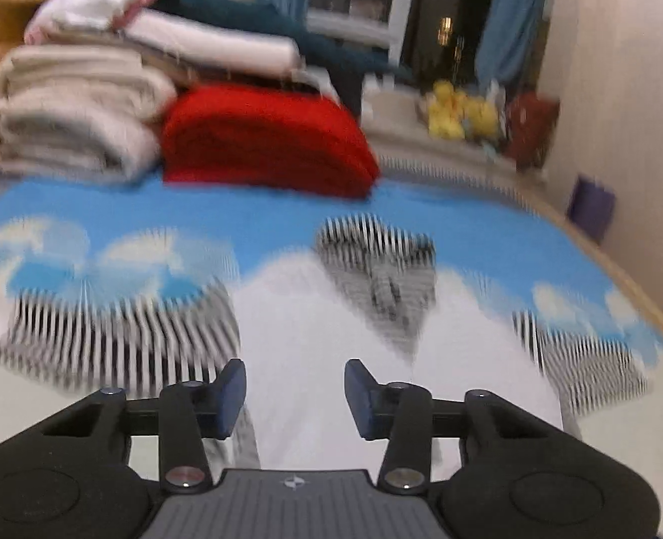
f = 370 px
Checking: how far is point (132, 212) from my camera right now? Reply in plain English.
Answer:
Approximately 742 mm.
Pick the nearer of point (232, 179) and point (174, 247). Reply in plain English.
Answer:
It looks like point (174, 247) is nearer.
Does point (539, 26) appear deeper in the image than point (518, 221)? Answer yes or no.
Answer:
yes
